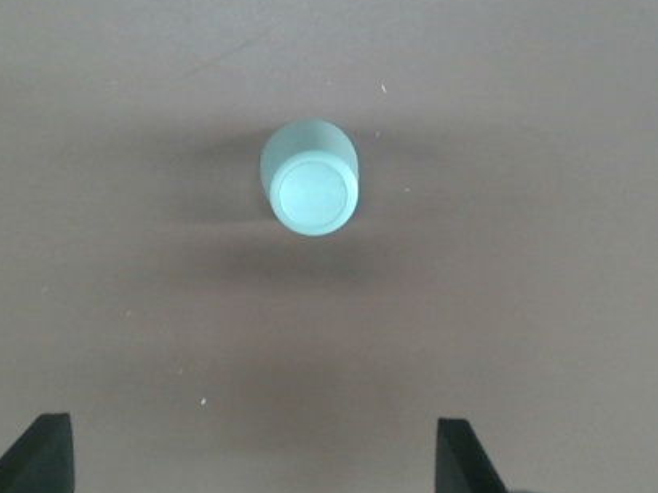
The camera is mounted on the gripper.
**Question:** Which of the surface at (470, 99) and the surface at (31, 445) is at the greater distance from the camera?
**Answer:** the surface at (470, 99)

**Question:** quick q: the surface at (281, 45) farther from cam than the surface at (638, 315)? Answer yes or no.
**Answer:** no

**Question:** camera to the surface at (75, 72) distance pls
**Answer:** 43.2 cm

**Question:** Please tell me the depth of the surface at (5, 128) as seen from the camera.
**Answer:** 44.1 cm

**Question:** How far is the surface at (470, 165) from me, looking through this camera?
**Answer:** 47.7 cm

